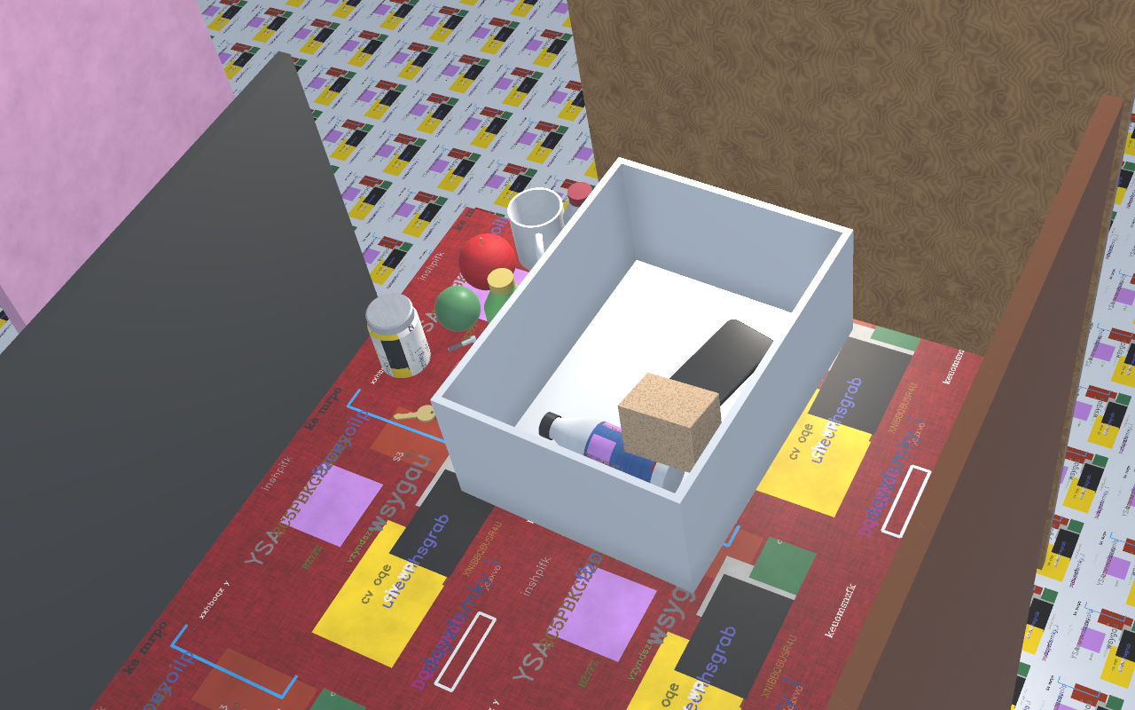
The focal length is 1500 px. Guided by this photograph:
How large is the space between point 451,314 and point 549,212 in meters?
0.200

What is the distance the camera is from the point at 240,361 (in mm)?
2058

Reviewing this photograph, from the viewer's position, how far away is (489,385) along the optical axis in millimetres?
1663

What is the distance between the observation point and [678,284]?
185.7 cm

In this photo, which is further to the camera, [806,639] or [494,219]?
[494,219]

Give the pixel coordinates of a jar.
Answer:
(397, 335)

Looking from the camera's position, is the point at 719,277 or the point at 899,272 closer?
the point at 719,277

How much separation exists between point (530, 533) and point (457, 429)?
0.503ft

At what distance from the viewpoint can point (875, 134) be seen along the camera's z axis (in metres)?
2.016

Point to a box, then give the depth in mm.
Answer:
(669, 421), 1568 mm

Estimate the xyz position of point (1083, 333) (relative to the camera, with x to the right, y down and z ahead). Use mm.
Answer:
(726, -31, 2107)

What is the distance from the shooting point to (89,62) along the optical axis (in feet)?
9.927

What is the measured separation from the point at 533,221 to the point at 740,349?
1.111 ft

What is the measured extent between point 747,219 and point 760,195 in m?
0.515

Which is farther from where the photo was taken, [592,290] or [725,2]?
[725,2]

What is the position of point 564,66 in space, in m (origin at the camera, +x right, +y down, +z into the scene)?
(-0.008, -0.700, 3.632)

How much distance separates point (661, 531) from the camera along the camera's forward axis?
1.514 meters

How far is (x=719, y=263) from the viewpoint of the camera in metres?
1.806

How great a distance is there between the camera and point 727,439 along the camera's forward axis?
151.2cm
